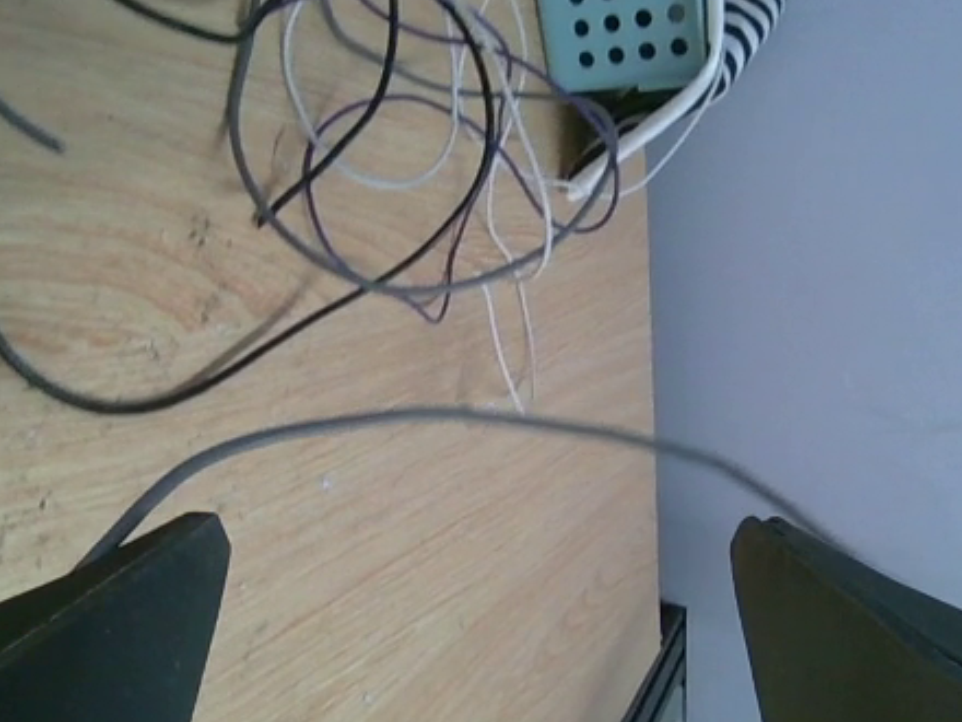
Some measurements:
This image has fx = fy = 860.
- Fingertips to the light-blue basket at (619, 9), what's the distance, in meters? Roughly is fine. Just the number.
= 0.34
